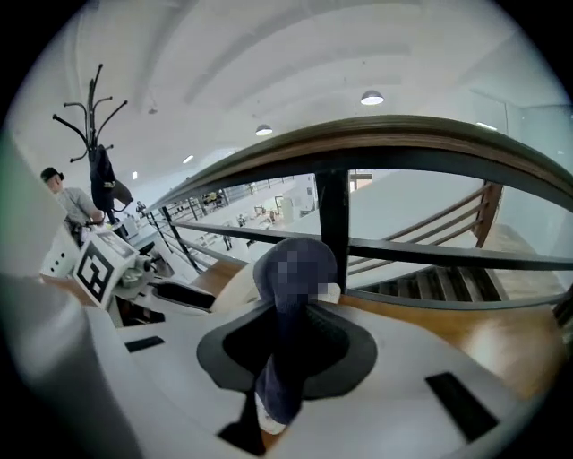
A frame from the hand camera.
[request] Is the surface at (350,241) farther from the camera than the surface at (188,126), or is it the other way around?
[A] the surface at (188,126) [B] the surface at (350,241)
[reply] A
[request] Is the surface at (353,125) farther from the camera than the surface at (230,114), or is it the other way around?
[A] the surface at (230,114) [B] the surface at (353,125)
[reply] A
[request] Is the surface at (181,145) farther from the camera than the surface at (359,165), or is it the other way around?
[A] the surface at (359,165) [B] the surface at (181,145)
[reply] B
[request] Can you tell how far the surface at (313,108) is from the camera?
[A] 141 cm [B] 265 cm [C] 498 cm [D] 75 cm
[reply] C
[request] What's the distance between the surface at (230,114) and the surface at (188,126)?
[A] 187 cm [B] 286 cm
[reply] A
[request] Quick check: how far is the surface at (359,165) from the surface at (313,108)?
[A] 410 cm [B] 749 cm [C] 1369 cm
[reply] B
